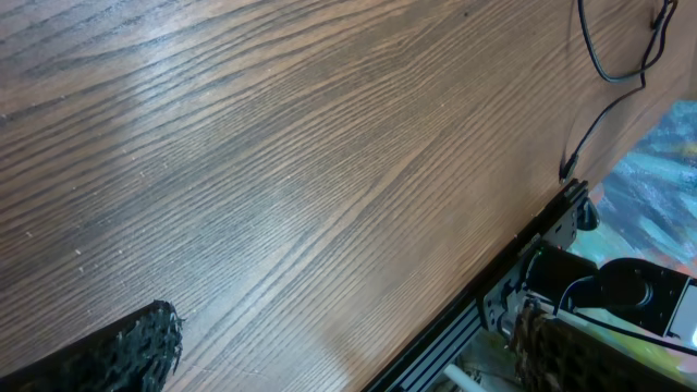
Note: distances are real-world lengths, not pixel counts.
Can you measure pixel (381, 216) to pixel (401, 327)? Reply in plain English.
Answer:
14.1 centimetres or so.
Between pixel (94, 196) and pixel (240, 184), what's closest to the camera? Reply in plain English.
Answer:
The nearer one is pixel (94, 196).
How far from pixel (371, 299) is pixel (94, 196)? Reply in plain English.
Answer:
Somewhere around 24.0 centimetres.
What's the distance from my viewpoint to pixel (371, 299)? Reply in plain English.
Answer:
The camera is 34.0 centimetres from pixel (371, 299).
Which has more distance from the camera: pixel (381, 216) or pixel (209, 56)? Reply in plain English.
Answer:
Pixel (381, 216) lies farther out.
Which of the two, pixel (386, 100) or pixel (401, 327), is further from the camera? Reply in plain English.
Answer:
Pixel (401, 327) is further away.
